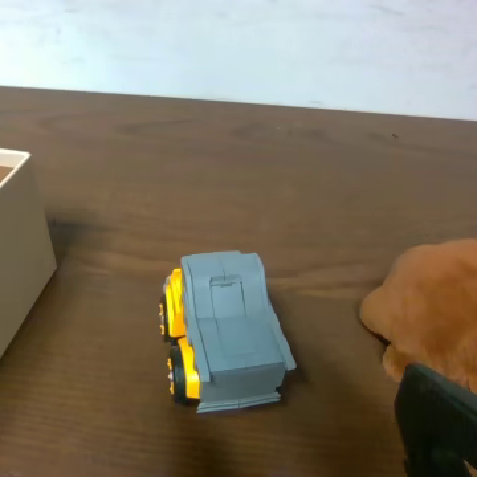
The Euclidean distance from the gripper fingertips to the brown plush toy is 19.7cm.
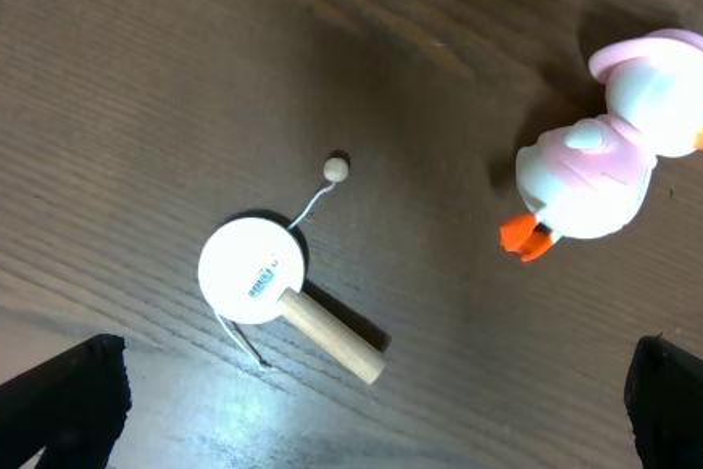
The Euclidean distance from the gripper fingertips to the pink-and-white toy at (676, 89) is 19.1cm.
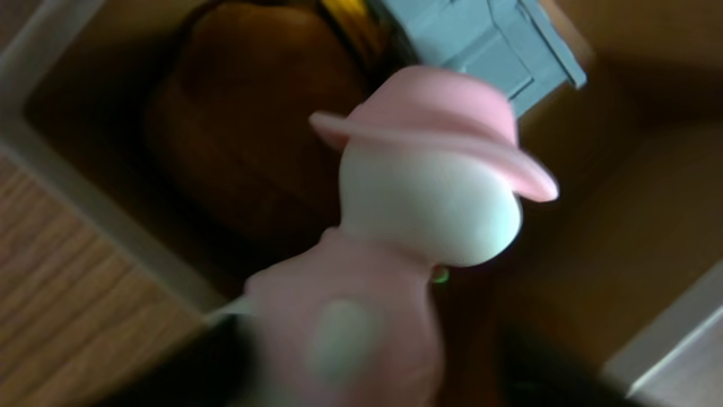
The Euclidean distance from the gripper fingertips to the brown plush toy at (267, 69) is 8.5cm.
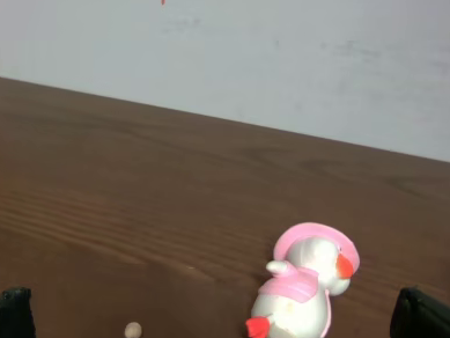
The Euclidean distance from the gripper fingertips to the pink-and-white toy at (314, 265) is 21.2cm.
